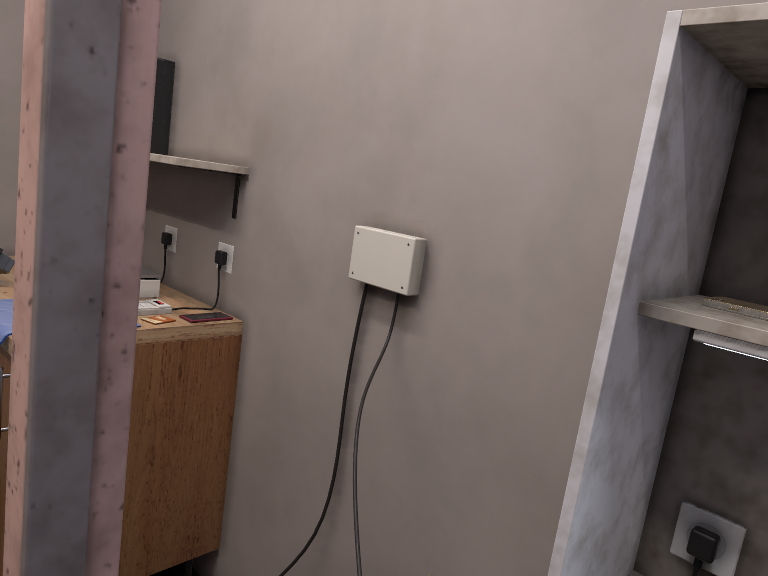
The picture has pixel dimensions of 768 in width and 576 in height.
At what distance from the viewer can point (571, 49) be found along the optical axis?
999mm

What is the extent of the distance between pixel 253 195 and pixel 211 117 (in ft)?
1.088

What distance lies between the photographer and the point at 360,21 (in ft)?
4.399

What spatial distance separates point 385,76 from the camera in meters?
1.292

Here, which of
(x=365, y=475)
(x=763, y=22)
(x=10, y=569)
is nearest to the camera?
(x=10, y=569)

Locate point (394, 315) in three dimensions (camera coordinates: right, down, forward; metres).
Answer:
(0.022, 0.059, 1.264)

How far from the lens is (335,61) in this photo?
140.1cm

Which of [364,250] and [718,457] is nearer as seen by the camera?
[718,457]

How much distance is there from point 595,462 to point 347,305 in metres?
0.787

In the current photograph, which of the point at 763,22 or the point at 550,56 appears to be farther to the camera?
the point at 550,56

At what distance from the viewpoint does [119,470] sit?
0.537 metres

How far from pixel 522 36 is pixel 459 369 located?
63.1cm

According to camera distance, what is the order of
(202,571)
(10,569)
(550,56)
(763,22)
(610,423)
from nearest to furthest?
1. (10,569)
2. (763,22)
3. (610,423)
4. (550,56)
5. (202,571)

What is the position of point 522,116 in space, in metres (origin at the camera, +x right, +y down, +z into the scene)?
(0.249, -0.309, 1.066)

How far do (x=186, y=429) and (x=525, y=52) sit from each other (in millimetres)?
1275

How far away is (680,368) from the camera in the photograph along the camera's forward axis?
0.872 m

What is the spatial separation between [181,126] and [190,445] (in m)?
1.000

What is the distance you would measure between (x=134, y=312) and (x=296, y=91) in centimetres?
111.8

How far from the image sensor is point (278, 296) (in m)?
1.577

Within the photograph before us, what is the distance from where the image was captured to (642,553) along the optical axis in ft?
3.011

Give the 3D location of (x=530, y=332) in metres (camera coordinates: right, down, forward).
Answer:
(0.264, 0.080, 1.066)

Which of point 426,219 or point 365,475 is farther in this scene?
point 365,475

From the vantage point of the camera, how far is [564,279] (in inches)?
40.09
